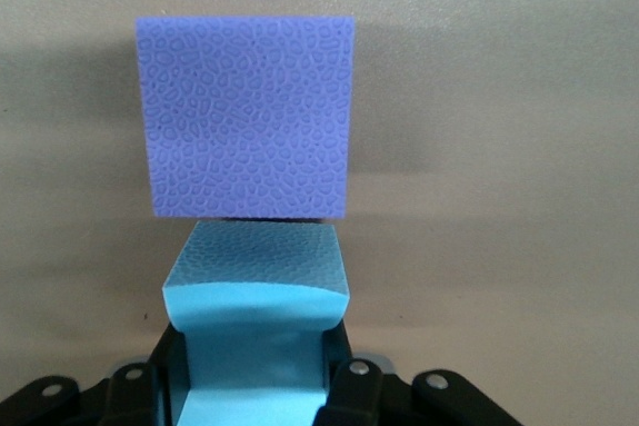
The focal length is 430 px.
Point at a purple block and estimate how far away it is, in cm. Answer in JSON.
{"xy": [247, 95], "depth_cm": 11.6}
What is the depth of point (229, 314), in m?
0.130
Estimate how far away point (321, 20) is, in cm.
11.1
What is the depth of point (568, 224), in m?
0.198
